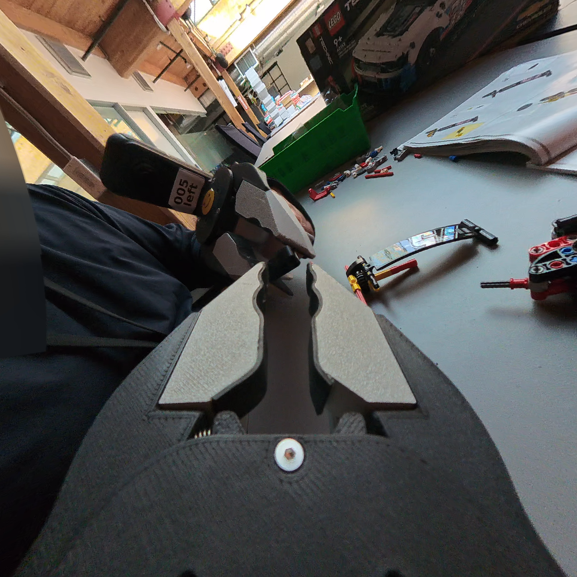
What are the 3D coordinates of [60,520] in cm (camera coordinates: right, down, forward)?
(-4.1, 4.2, 4.4)

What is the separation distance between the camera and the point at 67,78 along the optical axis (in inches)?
117.60

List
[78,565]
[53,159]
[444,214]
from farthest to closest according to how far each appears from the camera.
[53,159]
[444,214]
[78,565]

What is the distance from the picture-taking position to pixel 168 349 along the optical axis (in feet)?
0.259

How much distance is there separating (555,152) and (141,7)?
5.980 metres

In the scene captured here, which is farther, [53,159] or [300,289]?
[53,159]

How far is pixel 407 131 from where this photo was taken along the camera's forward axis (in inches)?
18.69

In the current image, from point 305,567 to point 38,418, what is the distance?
26.3 centimetres

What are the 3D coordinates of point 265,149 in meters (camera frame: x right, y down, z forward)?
(-0.117, -0.709, 1.232)

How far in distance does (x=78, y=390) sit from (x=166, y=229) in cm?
30.6

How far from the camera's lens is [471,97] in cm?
40.5

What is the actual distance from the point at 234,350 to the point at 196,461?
33mm

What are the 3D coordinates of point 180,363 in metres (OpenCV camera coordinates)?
(-0.033, 0.023, 0.074)

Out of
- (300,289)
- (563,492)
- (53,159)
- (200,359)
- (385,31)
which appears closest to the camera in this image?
(200,359)

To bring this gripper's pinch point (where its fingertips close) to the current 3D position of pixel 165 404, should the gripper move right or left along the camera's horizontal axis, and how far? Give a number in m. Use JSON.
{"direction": "left", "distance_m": 0.032}

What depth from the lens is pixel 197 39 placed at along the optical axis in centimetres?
468.6

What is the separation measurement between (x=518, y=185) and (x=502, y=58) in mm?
430

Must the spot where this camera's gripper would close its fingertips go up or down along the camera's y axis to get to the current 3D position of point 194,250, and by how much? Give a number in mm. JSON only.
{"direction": "up", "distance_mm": 58}

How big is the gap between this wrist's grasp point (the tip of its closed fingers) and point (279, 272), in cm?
0.6

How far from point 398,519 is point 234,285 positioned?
0.300ft

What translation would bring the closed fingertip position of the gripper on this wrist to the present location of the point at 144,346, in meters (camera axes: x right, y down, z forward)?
(-0.169, 0.082, 0.131)

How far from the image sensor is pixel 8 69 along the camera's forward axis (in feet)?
2.291

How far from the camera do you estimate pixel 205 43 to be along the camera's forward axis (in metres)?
4.987

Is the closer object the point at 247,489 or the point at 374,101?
the point at 247,489

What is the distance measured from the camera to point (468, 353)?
0.505 ft

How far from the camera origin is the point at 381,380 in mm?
69

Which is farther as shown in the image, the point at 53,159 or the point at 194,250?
the point at 53,159
